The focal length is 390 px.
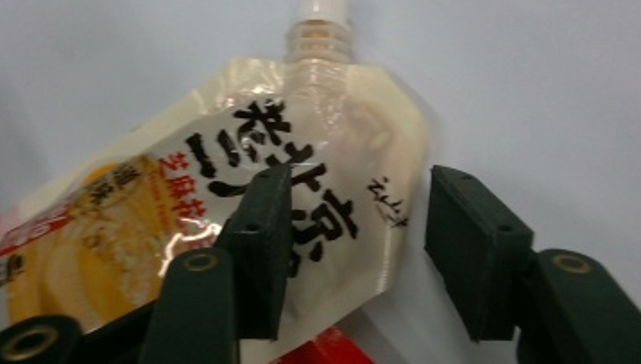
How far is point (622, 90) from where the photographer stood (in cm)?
11.3

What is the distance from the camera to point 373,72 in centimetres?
12.2

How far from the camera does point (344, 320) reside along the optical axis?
0.368 ft

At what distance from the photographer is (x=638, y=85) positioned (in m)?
0.11

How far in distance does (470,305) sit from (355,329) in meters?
0.04

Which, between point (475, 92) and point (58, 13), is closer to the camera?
point (475, 92)

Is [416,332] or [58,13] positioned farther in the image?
[58,13]

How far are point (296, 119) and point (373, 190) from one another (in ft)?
0.12

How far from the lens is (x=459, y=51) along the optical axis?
0.13 meters

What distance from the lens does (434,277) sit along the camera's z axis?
0.11 m

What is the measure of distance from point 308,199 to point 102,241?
5.9 cm

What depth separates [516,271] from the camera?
0.223ft

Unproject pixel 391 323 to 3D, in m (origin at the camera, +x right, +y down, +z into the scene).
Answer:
(0.020, 0.040, 0.109)

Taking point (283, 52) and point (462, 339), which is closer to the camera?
point (462, 339)

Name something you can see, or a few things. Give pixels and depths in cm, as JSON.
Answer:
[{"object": "pouch", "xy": [333, 126], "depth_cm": 11.9}]

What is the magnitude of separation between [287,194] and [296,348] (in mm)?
39

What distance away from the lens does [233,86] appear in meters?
0.14

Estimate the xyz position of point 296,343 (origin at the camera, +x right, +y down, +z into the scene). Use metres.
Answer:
(-0.006, 0.039, 0.096)
